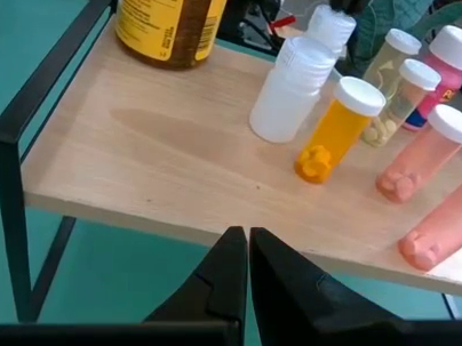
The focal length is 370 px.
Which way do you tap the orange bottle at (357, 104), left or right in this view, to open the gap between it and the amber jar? right
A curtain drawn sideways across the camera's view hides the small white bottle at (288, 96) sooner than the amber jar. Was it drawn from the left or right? right
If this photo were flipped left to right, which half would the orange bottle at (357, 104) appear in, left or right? left
